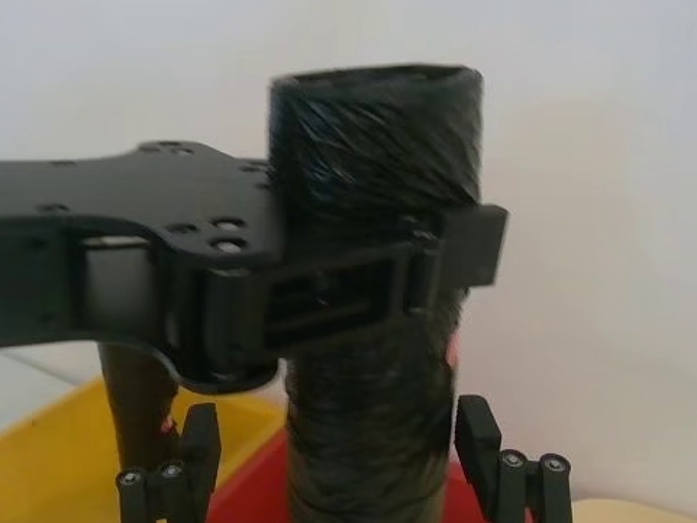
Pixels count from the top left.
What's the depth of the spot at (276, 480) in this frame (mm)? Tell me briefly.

The spot at (276, 480) sits 403 millimetres from the camera.

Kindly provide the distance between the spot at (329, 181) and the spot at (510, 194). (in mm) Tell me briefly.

Between the spot at (329, 181) and the spot at (510, 194), the distance is 221 millimetres.

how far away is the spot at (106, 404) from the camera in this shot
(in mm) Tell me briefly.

From the lens, the spot at (106, 404) is about 479 millimetres away.

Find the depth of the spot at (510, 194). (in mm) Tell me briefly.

The spot at (510, 194) appears at a camera distance of 342 millimetres.

